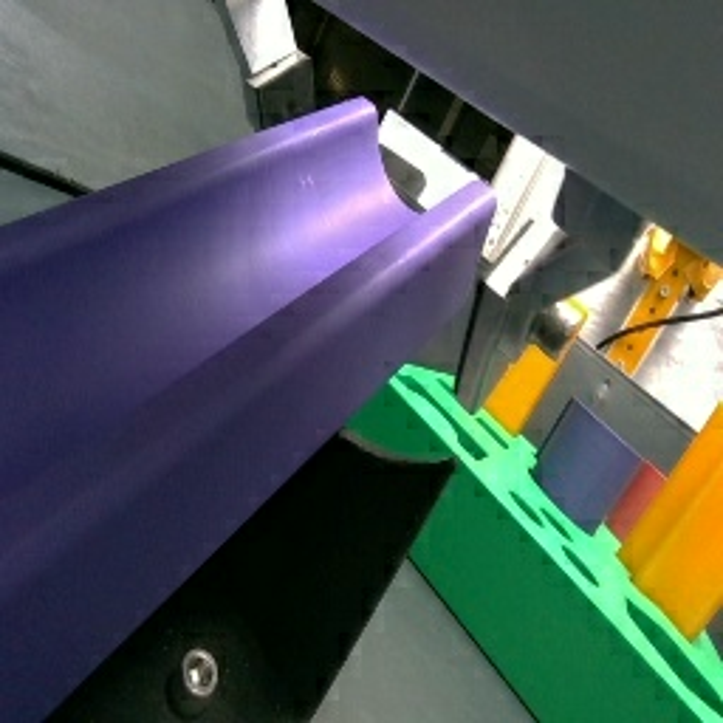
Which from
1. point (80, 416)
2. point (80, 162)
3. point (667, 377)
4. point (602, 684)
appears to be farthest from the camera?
point (667, 377)

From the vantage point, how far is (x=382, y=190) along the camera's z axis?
0.162m

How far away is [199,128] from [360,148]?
12.20 inches

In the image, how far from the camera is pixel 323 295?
9.3cm

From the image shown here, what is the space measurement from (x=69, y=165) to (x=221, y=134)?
174mm

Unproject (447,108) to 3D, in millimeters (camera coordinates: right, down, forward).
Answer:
(804, -1616, 3740)

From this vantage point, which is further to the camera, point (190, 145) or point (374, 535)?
point (190, 145)

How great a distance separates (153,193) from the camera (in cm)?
11.4

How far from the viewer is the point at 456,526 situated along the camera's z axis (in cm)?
22.2

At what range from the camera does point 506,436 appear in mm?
362

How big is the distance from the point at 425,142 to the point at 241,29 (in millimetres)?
2683

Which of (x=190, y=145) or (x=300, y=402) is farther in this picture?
(x=190, y=145)

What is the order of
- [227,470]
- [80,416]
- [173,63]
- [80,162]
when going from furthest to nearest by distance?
[173,63] → [80,162] → [80,416] → [227,470]

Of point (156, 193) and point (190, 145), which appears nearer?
point (156, 193)

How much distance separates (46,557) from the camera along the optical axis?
0.194ft

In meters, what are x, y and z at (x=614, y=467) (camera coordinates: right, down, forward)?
(0.164, 0.050, 0.275)

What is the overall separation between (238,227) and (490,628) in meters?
0.181

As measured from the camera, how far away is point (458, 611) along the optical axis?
0.718ft

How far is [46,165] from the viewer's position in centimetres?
27.6

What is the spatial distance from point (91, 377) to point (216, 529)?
48 millimetres

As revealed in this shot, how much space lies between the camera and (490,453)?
10.79 inches

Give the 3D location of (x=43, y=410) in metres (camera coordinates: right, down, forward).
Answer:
(-0.072, 0.009, 0.102)

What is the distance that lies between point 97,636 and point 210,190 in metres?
0.086
